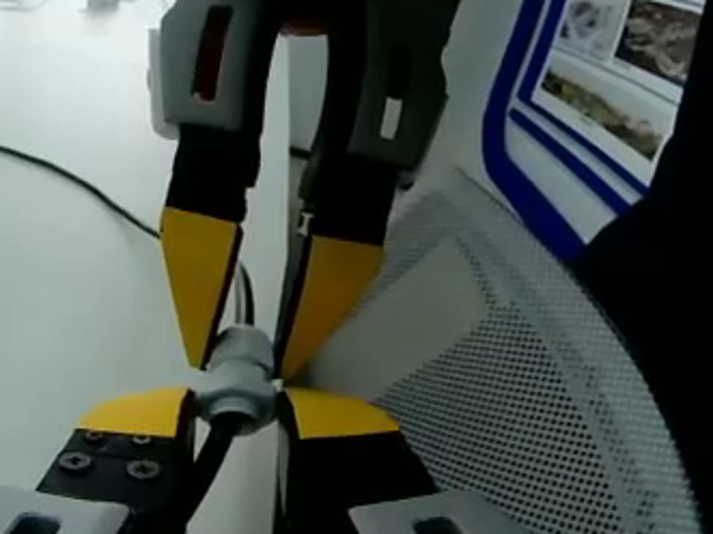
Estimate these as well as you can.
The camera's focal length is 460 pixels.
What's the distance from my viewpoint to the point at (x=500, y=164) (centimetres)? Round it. 208 cm
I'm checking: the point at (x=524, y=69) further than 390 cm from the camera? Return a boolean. False
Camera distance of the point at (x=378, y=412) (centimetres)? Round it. 10 cm
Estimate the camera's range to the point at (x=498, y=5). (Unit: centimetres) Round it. 200 cm
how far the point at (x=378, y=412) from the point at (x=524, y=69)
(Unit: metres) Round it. 2.18 m
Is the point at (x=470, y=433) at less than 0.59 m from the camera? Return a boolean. True
